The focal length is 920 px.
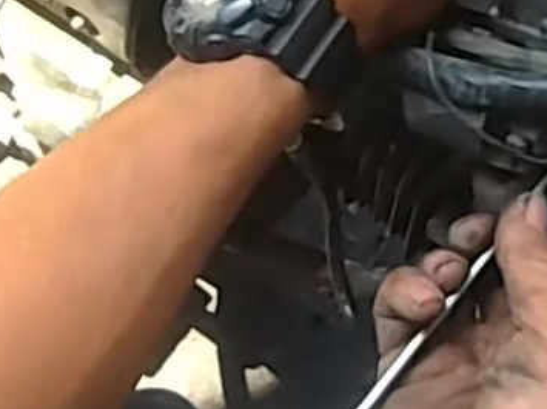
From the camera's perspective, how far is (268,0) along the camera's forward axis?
299mm

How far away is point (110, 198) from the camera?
10.37 inches

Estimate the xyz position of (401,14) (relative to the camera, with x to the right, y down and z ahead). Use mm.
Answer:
(44, -66, 321)

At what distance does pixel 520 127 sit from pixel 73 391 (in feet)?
0.583

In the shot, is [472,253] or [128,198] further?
[472,253]

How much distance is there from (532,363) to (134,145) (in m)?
0.137

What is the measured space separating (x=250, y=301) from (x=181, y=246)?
517 millimetres

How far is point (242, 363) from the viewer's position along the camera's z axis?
0.780 m

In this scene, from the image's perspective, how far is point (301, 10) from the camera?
30.2 centimetres

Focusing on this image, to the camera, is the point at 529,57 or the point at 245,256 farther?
the point at 245,256

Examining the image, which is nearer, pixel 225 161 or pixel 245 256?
pixel 225 161

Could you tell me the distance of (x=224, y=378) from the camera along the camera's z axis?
778 millimetres

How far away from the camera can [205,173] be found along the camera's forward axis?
0.922 feet

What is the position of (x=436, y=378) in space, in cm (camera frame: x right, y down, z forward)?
(5.7, 6.1, 32.3)

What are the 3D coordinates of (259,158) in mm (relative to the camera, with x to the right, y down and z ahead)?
(-4, -15, 296)

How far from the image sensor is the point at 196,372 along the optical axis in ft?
2.555

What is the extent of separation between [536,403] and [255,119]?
12.1 centimetres

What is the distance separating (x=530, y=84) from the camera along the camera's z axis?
11.76 inches

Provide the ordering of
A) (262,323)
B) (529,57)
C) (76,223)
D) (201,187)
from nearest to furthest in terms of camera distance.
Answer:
(76,223)
(201,187)
(529,57)
(262,323)

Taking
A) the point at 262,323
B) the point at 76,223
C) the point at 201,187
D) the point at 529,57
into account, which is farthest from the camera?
the point at 262,323

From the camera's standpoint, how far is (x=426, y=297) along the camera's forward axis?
0.313m

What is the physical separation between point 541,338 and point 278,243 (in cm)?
50.1

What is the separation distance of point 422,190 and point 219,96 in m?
0.177
